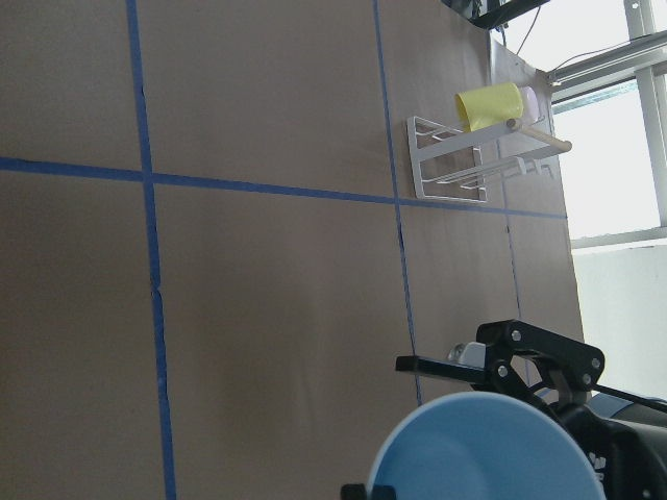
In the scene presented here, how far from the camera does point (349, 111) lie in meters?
0.678

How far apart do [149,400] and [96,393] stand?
0.046m

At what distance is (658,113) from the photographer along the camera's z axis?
2350mm

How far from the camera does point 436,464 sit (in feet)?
0.769

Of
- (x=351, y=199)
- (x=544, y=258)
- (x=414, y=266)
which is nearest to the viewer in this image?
(x=351, y=199)

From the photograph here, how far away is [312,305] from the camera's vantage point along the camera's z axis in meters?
0.576

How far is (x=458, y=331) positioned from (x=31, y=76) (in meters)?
0.682

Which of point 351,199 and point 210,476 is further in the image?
point 351,199

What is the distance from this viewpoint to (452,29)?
0.951 meters

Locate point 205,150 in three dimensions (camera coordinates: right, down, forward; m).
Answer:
(-0.131, -0.105, 0.494)

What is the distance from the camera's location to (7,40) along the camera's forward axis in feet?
1.225

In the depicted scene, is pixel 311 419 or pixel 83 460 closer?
pixel 83 460

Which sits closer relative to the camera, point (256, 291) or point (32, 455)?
point (32, 455)

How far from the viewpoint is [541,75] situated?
4.306ft

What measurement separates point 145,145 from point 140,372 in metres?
0.205

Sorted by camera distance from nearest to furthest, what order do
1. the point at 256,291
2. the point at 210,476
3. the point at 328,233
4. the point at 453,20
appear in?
the point at 210,476
the point at 256,291
the point at 328,233
the point at 453,20

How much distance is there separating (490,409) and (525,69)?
1.216 metres

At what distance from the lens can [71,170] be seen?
39.7 cm

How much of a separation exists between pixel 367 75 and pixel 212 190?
346mm

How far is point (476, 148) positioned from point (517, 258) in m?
0.260

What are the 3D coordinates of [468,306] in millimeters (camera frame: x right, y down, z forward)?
(237, 95, 855)

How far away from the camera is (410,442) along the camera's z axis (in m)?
0.227

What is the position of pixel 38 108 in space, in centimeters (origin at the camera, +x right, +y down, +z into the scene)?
(-23.5, -11.5, 38.4)
